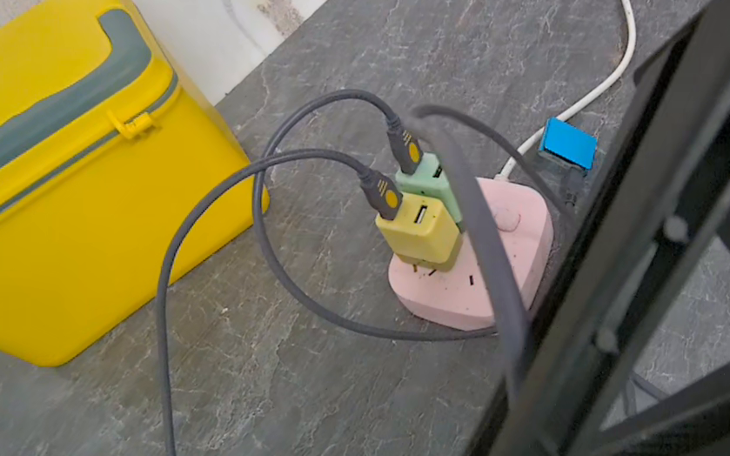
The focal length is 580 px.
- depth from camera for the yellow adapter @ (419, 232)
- 35.0 centimetres.
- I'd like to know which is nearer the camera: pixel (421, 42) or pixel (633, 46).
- Pixel (633, 46).
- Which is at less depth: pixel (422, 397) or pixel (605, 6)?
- Pixel (422, 397).
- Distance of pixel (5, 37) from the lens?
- 49.5 centimetres.
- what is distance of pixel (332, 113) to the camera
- 55.9 centimetres.
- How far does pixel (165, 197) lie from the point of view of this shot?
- 47.0 centimetres.
